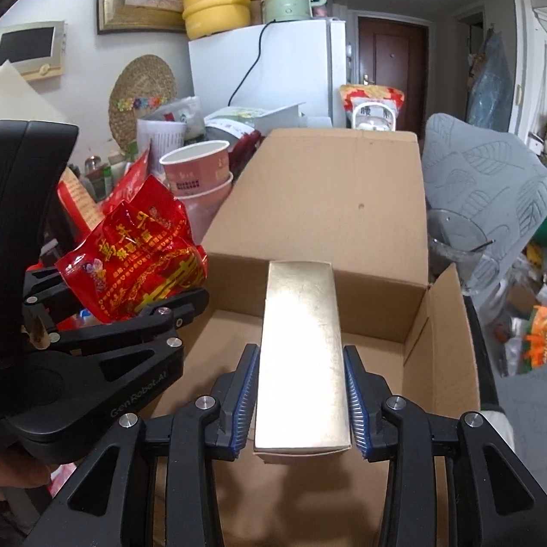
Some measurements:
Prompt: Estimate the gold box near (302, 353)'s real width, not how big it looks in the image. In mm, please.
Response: 34

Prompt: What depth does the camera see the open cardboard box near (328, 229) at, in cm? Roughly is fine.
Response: 25

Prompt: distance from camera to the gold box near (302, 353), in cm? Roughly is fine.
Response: 11

